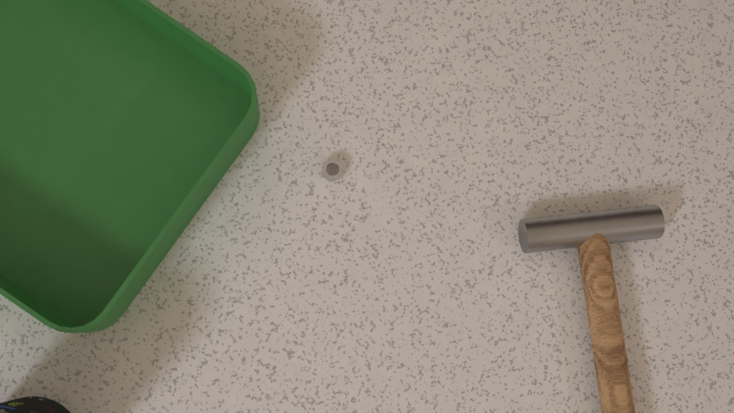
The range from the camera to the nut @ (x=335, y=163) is 684 millimetres.
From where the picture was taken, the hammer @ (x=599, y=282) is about 672 millimetres away.
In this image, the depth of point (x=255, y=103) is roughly 636 millimetres.
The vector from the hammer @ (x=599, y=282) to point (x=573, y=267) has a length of 31 millimetres.
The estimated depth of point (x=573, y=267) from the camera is 698 millimetres.
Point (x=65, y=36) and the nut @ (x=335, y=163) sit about 235 millimetres from each other.
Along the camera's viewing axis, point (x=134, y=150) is 678 millimetres out.
